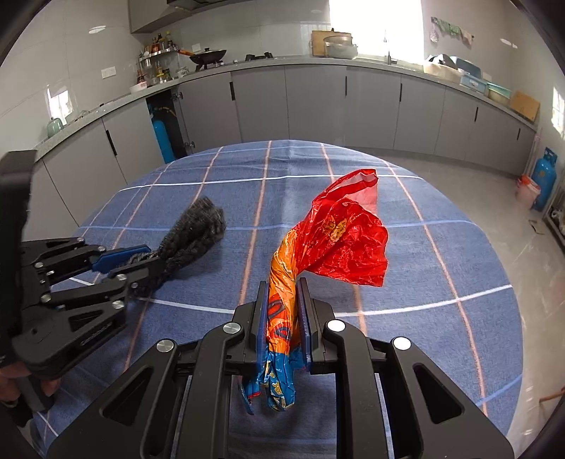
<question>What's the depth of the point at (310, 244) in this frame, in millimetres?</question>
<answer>129 millimetres.</answer>
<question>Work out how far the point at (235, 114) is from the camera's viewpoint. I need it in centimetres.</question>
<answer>144.8 centimetres.</answer>
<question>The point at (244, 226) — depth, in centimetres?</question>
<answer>22.1 centimetres.</answer>
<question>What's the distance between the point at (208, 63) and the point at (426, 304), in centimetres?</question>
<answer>195.1 centimetres.</answer>
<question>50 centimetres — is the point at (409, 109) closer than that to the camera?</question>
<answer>Nope.</answer>
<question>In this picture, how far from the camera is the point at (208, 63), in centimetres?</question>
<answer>130.0 centimetres.</answer>
